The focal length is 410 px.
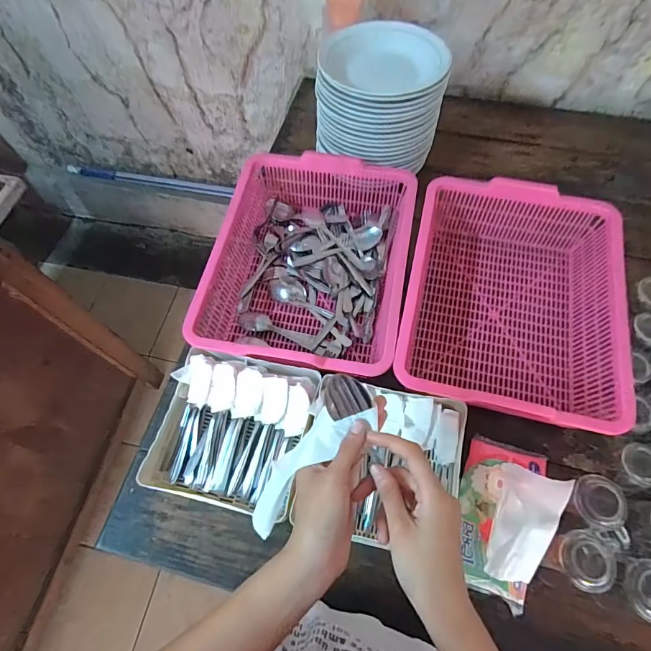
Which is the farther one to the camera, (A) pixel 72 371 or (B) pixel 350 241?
(A) pixel 72 371

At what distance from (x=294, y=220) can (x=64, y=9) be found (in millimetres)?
1039

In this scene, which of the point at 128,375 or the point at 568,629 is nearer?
the point at 568,629

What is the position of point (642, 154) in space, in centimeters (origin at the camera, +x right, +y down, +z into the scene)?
(68.2, -36.9, 87.8)

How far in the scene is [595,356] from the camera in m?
0.611

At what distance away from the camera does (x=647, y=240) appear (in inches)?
30.45

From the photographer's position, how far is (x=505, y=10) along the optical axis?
0.847m

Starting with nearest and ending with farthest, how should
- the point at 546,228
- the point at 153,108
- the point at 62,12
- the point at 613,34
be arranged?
the point at 546,228 → the point at 613,34 → the point at 62,12 → the point at 153,108

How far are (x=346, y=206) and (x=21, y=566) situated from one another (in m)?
1.093

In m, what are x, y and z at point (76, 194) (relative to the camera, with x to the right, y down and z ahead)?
(-1.130, -0.595, 1.849)

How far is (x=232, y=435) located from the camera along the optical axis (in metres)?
0.613

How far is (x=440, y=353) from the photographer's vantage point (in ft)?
2.233

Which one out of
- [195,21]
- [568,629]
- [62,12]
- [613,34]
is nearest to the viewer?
[568,629]

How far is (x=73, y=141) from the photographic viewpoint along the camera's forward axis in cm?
165.5

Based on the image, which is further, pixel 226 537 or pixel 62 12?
pixel 62 12

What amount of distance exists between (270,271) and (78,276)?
1227mm

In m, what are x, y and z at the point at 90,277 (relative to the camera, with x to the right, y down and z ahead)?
(-0.936, -0.191, 1.625)

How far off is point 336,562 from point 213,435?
35.3cm

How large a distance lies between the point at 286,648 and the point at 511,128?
112.6 cm

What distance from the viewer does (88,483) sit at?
3.722 feet

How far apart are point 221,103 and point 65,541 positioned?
134.3cm

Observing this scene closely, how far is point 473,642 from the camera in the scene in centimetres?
28.2

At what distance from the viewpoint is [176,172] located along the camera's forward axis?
1664 mm
